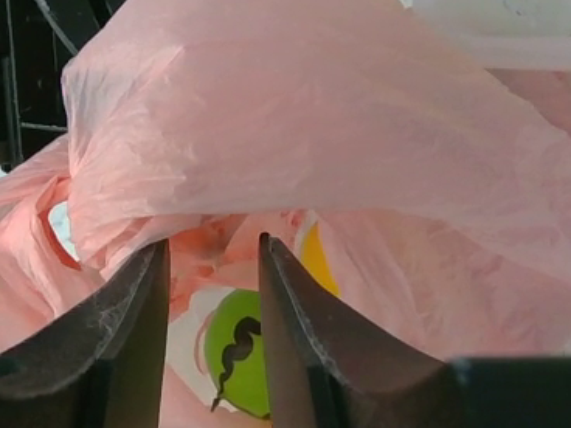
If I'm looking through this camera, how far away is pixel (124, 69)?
14.7 cm

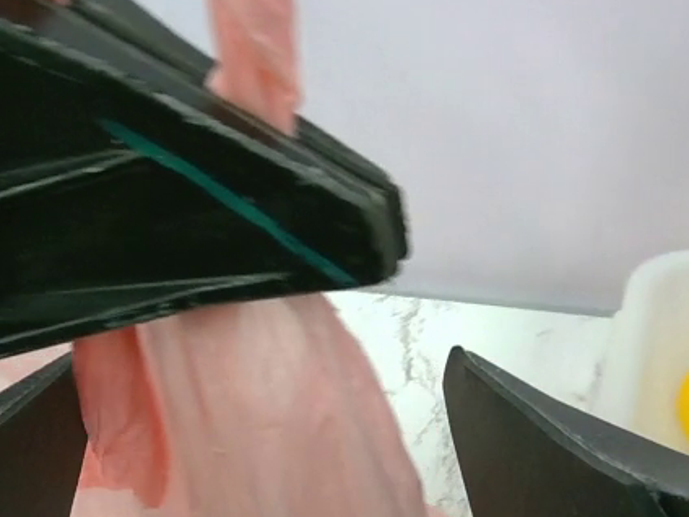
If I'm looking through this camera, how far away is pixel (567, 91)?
45.3 cm

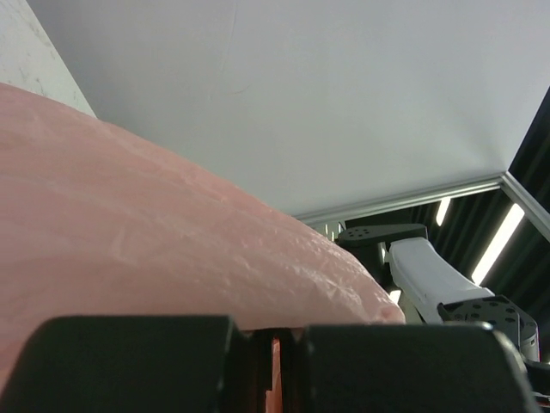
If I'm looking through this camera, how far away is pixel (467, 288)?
32.6 cm

